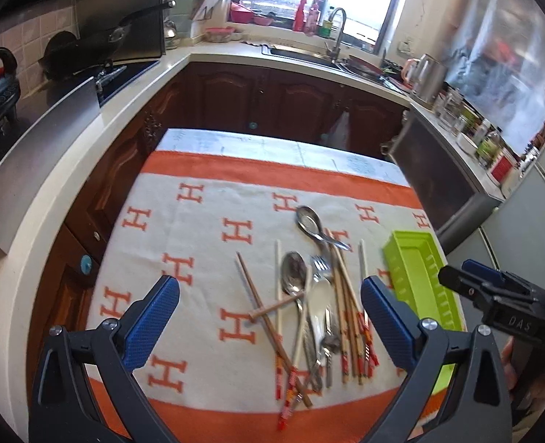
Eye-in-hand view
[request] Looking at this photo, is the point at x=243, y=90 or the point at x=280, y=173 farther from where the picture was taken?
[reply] the point at x=243, y=90
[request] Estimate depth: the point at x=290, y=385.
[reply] 0.227 m
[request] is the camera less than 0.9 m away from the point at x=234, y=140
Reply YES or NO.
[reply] YES
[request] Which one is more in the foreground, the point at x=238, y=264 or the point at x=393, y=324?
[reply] the point at x=393, y=324
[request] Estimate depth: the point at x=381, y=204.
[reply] 0.464 m
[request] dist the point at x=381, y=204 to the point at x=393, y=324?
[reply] 0.442 m
